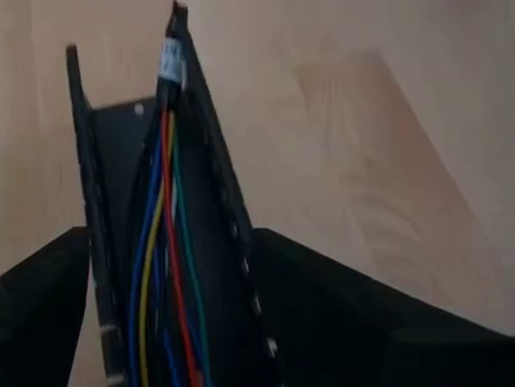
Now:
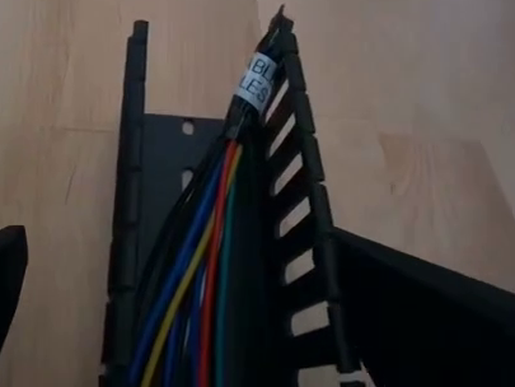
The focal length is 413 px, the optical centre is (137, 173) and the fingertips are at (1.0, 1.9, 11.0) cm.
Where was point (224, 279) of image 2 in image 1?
[184, 225]
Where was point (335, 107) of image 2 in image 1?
[254, 57]
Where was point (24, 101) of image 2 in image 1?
[12, 124]
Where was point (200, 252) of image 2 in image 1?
[159, 207]
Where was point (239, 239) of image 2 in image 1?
[192, 184]
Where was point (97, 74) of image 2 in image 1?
[60, 87]
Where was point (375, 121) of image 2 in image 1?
[289, 57]
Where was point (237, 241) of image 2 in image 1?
[189, 186]
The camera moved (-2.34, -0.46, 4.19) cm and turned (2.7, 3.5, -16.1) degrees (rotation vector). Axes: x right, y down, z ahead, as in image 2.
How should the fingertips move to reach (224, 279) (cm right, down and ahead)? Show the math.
Match in image 1: (184, 225)
Lens distortion: small
With the camera's turn undone = (184, 225) rotated by (-2.7, -3.5, 16.1) degrees = (140, 252)
Shift in x = 140 - 224 = -84 px
Pixels from centre = 140 - 137 = 3 px
Depth = (focal length * move right - pixels from centre * move ahead) / shift = (413 * (-2.34) - 3 * 4.19) / (-84) = (-966.42 - 12.57) / (-84) = -978.99 / (-84) = 11.7 cm
Right of the camera = (x - centre x) * depth / focal length = (224 - 137) * 11.7 / 413 = 2.5 cm
Down from the camera = (y - centre y) * depth / focal length = (279 - 173) * 11.7 / 413 = 3.0 cm
Offset = (right, down, depth) - fingertips = (2.5, 3.0, 11.7) - (1.0, 1.9, 11.0) = (1.5, 1.1, 0.7) cm
Would closing now pinch that exact spot? maybe
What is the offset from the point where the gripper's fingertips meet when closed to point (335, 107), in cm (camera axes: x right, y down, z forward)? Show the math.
Match in image 1: (254, 57)
Lens distortion: small
With the camera's turn undone = (254, 57) rotated by (-2.7, -3.5, 16.1) degrees = (250, 112)
Shift in x = 250 - 335 = -85 px
Pixels from centre = 250 - 137 = 113 px
Depth = (focal length * move right - pixels from centre * move ahead) / shift = (413 * (-2.34) - 113 * 4.19) / (-85) = (-966.42 - 473.47) / (-85) = -1439.89 / (-85) = 16.9 cm
Right of the camera = (x - centre x) * depth / focal length = (335 - 137) * 16.9 / 413 = 8.1 cm
Down from the camera = (y - centre y) * depth / focal length = (107 - 173) * 16.9 / 413 = -2.7 cm
Offset = (right, down, depth) - fingertips = (8.1, -2.7, 16.9) - (1.0, 1.9, 11.0) = (7.1, -4.6, 5.9) cm
Would closing now pinch that exact spot? no
